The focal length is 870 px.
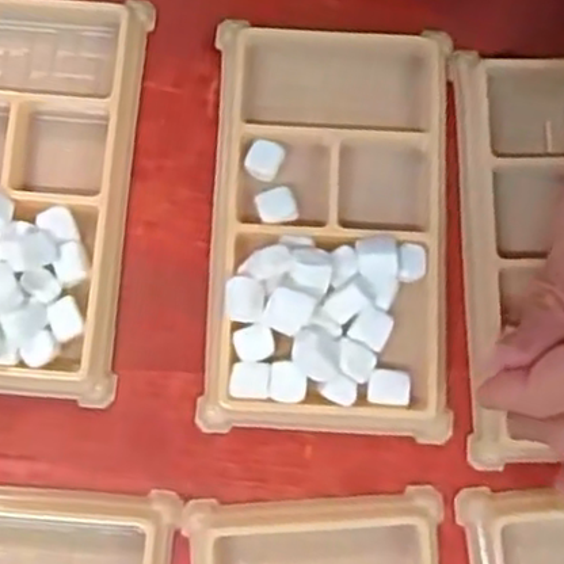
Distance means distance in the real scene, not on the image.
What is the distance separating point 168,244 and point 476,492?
128 millimetres

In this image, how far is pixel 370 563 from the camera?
281 mm

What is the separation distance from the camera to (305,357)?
0.882 feet

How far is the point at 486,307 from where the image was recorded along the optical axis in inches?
11.16

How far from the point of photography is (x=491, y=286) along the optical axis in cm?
28.3

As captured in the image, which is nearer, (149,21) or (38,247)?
(38,247)

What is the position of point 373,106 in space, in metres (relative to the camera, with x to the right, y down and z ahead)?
(0.032, -0.061, 0.299)

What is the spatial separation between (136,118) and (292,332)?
0.092 metres

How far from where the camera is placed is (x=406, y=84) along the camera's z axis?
0.300 metres

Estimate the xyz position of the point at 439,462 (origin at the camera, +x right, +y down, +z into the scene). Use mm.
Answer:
(51, 58, 286)

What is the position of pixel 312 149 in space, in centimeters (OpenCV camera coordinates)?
(1.0, -4.5, 29.6)

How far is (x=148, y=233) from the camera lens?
11.46 inches

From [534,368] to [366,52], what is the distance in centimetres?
12.4

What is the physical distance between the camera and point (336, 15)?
302mm

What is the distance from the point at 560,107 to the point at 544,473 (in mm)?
125

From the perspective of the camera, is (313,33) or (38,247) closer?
(38,247)

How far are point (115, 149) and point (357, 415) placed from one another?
4.60 inches

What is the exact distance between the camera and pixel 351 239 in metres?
0.282

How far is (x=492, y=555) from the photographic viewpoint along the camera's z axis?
0.889ft
